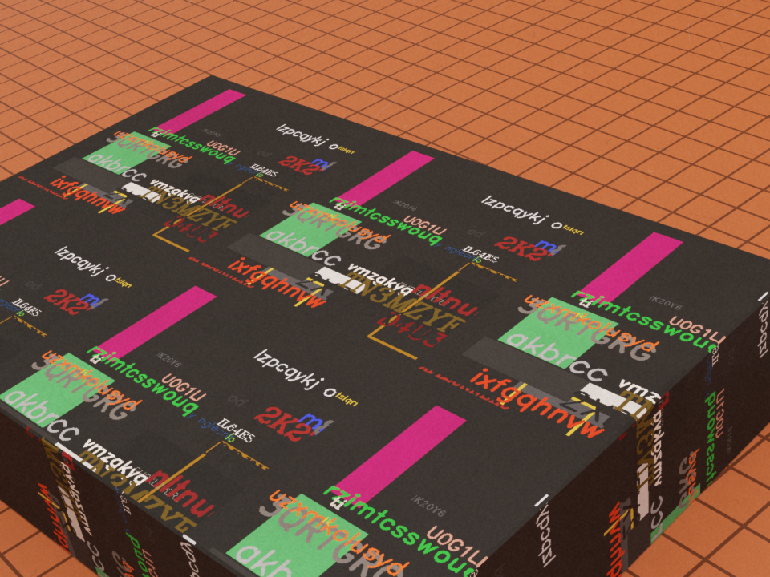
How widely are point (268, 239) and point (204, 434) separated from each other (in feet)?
0.33

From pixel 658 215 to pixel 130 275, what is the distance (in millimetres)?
217

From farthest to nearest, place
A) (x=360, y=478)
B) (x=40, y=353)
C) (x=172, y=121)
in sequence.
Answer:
(x=172, y=121) > (x=40, y=353) > (x=360, y=478)

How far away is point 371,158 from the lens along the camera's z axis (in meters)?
0.48

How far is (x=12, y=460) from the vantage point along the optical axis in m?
0.40

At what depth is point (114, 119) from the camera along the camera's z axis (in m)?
0.66

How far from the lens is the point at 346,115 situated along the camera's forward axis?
0.63 meters

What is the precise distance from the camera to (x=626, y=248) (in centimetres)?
40.9

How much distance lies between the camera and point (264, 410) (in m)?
0.36

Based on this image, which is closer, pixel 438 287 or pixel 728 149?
pixel 438 287

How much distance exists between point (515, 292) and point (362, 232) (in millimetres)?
65

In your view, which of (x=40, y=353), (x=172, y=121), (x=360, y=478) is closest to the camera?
(x=360, y=478)

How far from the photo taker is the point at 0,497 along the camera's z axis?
0.42m

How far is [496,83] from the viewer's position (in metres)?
0.64

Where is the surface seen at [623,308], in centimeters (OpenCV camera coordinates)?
(7.1, 0.6, 38.3)

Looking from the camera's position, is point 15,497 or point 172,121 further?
point 172,121

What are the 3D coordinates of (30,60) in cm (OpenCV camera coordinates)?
(-20.4, -13.1, 74.0)

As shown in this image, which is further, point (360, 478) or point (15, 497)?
point (15, 497)

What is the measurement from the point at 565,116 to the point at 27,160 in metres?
0.26

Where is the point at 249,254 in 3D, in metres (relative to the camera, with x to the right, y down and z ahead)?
(-0.046, -0.011, 0.434)

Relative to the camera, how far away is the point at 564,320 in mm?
382

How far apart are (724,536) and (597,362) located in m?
0.07

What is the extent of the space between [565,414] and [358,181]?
152 millimetres
